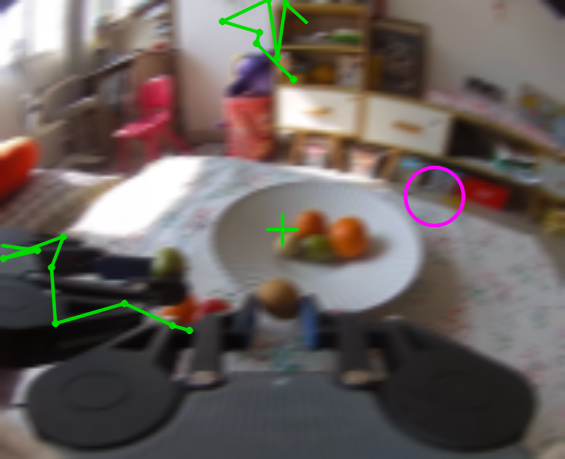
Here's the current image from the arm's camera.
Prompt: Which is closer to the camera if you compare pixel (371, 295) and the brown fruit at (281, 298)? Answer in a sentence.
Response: Between pixel (371, 295) and the brown fruit at (281, 298), the one closer to the camera is the brown fruit at (281, 298).

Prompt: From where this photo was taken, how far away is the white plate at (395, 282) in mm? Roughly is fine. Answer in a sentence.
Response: The distance from the camera to the white plate at (395, 282) is 206mm.

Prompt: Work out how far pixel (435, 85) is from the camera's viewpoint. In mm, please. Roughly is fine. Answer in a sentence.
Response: From where the picture was taken, pixel (435, 85) is about 972mm away.

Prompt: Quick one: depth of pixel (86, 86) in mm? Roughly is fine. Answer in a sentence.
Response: From where the picture was taken, pixel (86, 86) is about 1369mm away.

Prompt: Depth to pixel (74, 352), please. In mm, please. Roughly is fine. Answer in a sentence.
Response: From where the picture was taken, pixel (74, 352) is about 69mm away.

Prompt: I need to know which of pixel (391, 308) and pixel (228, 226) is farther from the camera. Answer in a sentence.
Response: For pixel (391, 308) versus pixel (228, 226), the deeper object is pixel (228, 226).

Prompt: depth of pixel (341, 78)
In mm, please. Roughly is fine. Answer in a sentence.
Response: In camera coordinates, pixel (341, 78) has a depth of 1051mm.

